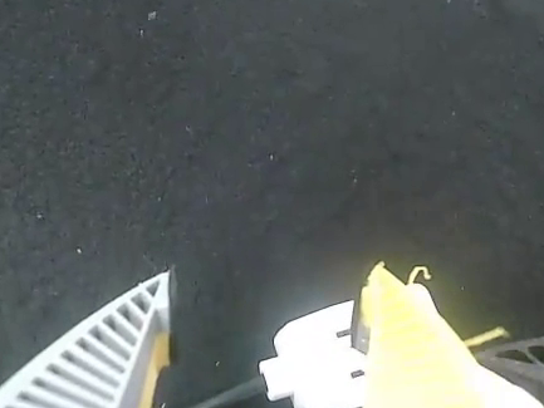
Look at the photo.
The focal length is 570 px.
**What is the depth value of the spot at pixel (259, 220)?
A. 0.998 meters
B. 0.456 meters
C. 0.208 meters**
C

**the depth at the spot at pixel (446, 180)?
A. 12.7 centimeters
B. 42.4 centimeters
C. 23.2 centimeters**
C

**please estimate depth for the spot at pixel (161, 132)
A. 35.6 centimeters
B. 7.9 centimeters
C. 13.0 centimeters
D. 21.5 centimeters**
D

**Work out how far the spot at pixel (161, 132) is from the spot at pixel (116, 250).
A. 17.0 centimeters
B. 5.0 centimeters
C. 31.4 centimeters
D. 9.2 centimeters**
B

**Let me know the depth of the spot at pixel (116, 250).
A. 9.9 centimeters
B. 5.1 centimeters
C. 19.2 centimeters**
C

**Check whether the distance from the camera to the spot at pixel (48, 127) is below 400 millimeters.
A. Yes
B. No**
A

